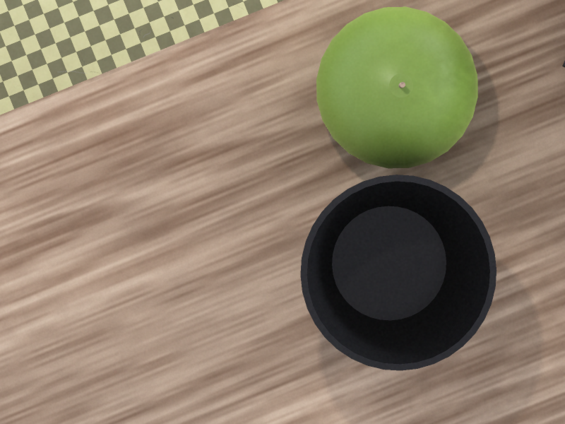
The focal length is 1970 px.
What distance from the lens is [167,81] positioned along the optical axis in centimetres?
97.5

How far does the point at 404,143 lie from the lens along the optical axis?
0.914 m

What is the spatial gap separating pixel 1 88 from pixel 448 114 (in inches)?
31.28

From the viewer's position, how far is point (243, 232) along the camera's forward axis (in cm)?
97.8

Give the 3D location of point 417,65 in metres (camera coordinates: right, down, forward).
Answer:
(0.062, -0.068, 0.905)

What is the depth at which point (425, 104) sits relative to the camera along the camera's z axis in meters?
0.906

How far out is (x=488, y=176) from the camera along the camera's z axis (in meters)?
0.977

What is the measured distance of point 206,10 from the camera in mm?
1640

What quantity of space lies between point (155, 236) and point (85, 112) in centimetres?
7.0

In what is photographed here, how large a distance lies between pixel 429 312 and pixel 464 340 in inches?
2.63

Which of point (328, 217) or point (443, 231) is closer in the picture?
point (328, 217)

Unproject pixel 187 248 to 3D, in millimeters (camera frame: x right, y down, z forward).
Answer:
(-47, 18, 978)

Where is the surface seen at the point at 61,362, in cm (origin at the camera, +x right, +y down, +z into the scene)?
(-11.0, 7.5, 98.0)

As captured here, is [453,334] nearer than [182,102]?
Yes

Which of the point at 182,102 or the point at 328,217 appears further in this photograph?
the point at 182,102

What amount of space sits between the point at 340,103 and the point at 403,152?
37 millimetres

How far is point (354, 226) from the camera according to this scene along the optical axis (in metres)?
0.974

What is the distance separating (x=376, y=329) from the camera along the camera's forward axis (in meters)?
0.954

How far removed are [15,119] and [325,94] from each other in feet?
0.531

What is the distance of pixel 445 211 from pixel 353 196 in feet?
0.167

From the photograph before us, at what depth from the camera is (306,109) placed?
3.202ft
